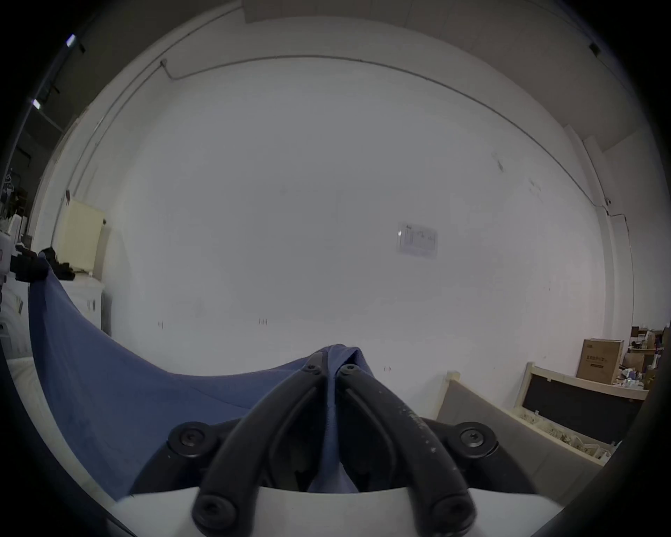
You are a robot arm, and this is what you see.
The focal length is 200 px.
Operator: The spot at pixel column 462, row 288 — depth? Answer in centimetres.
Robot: 92
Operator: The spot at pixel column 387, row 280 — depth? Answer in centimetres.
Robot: 91
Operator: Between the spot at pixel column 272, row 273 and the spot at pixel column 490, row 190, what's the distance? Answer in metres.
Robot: 1.46
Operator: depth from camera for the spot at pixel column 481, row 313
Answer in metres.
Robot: 0.91
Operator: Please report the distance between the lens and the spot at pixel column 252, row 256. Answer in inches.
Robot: 35
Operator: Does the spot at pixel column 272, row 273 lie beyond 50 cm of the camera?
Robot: yep
